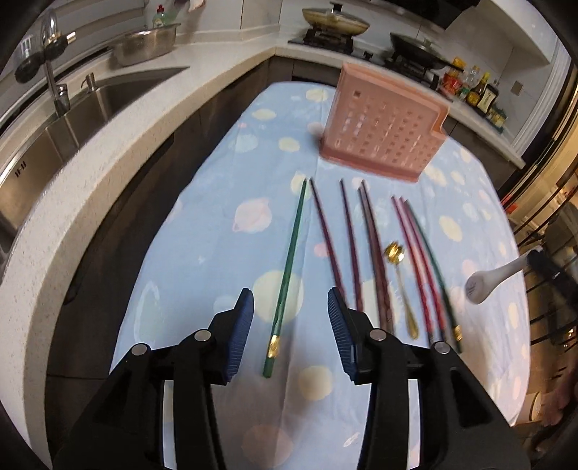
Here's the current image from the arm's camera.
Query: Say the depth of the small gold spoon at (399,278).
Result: 23.7 centimetres
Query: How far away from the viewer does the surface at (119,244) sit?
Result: 23.7 centimetres
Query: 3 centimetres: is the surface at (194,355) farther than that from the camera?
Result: yes
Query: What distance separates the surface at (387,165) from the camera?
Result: 31.6 centimetres
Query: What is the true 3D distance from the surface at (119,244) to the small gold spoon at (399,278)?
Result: 36.4 centimetres
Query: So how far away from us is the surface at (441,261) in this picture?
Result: 26.0 centimetres
